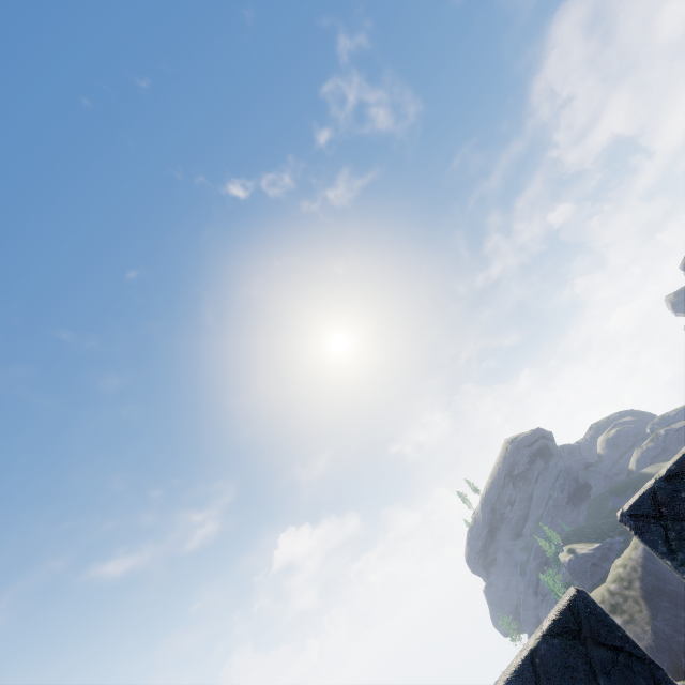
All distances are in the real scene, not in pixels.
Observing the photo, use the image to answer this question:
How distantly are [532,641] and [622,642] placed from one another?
1.37ft

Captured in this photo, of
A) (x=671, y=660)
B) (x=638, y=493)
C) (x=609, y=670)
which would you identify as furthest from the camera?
(x=671, y=660)

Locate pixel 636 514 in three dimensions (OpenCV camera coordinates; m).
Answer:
(2.10, 1.23, 2.45)

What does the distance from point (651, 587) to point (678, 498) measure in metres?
116

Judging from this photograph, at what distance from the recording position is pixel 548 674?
1.47 meters

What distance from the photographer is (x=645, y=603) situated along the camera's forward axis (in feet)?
251

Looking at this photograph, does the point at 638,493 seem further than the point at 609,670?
Yes

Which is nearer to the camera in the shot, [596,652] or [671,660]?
[596,652]

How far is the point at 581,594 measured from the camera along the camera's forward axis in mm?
1718

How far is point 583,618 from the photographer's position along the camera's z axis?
1641 millimetres

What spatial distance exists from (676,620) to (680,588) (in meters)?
7.60

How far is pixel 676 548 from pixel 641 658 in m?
1.16

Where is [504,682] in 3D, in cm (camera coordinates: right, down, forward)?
(69, 144, 145)

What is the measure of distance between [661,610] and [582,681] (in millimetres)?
114449

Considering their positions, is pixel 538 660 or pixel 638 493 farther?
pixel 638 493

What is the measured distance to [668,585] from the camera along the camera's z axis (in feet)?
254

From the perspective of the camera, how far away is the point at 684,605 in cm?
7356

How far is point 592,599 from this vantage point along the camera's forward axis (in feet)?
5.59

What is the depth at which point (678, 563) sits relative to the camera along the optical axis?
227cm

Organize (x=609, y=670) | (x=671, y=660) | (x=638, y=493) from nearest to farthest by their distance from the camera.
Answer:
(x=609, y=670), (x=638, y=493), (x=671, y=660)

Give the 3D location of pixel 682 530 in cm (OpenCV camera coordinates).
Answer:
(229, 127, 231)

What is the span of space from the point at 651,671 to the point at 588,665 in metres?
0.28
